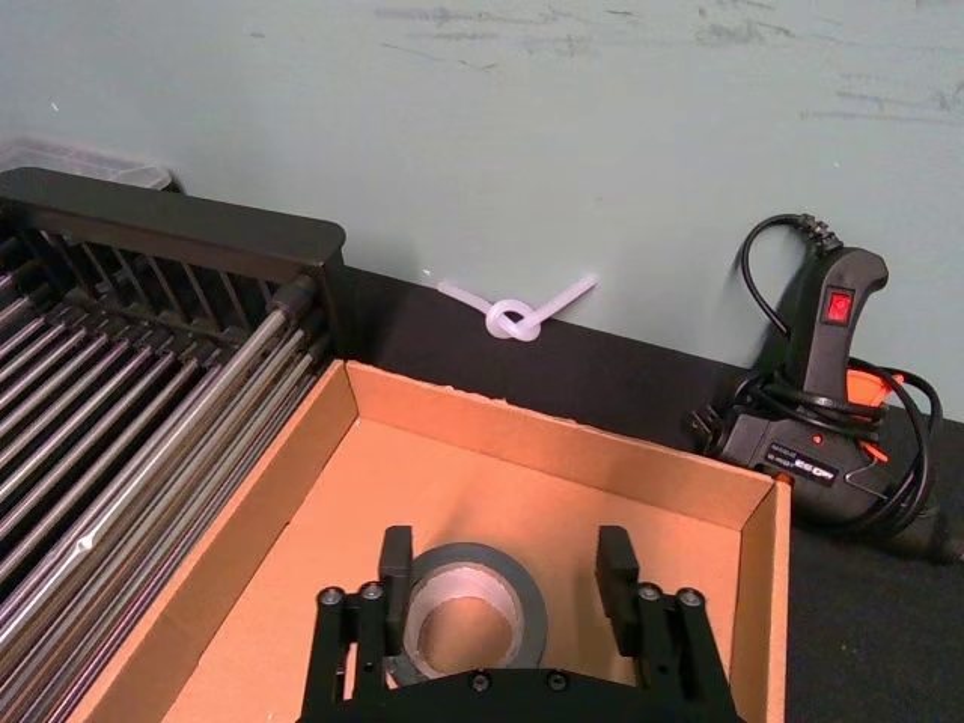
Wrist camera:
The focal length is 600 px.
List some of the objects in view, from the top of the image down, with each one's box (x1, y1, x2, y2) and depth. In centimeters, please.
- clear plastic container: [0, 137, 173, 190], 41.9 cm
- black rack: [0, 169, 352, 357], 30.9 cm
- metal rod: [0, 310, 288, 669], 17.7 cm
- metal rod: [0, 324, 65, 386], 33.1 cm
- metal rod: [0, 328, 87, 411], 32.8 cm
- metal rod: [0, 330, 304, 711], 16.9 cm
- metal rod: [0, 333, 110, 438], 30.4 cm
- metal rod: [0, 340, 131, 505], 30.9 cm
- metal rod: [0, 348, 155, 539], 31.0 cm
- metal rod: [26, 355, 313, 721], 18.9 cm
- cardboard box: [74, 363, 789, 723], 29.0 cm
- gray tape roll: [387, 542, 547, 685], 22.1 cm

